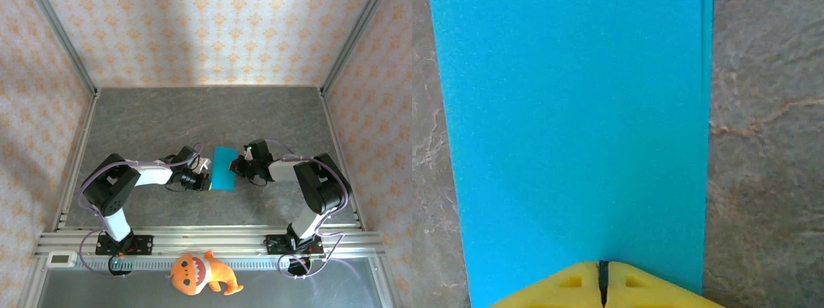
sideways alignment to the blue paper at (577, 103): 0.8 cm to the left
the blue paper at (577, 103) vertical alignment error from the tool axis, hand camera: 4.0 cm up
fingertips to the blue paper at (577, 103) along approach axis: 1.7 cm
